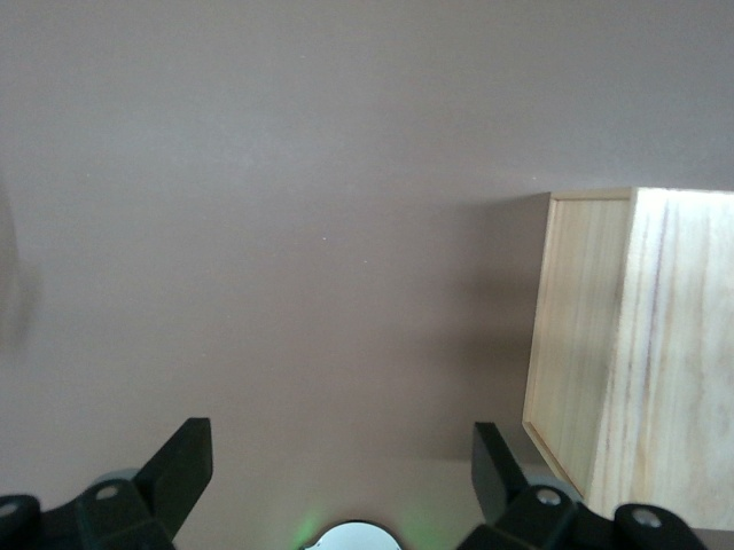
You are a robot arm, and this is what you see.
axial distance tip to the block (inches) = 10.5
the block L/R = right
